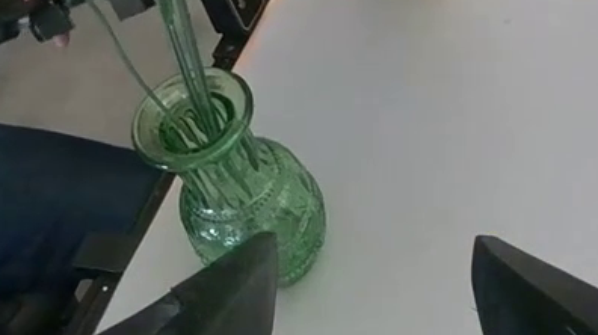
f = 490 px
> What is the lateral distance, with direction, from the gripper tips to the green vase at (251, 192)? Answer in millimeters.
48 mm left to line up with the green vase at (251, 192).
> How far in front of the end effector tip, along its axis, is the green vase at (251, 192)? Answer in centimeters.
Close to 10.7 cm.
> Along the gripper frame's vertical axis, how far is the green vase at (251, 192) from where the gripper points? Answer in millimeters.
The up/down move of the end effector in its own frame that lines it up with the green vase at (251, 192) is 33 mm down.
